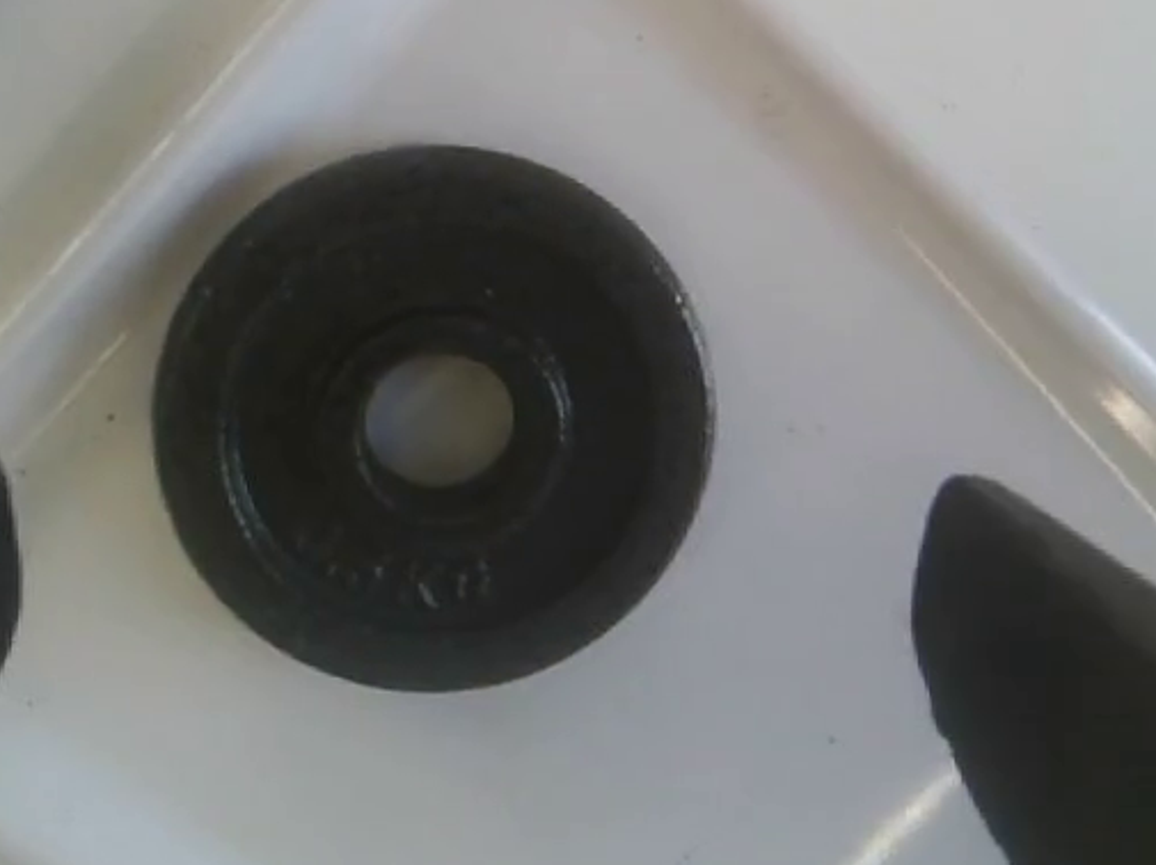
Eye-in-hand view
width (the black plate at (431, 415)) - 8.4 cm
camera range to the tray at (795, 234) - 18.6 cm
the black plate at (431, 415) z-depth - 17.9 cm
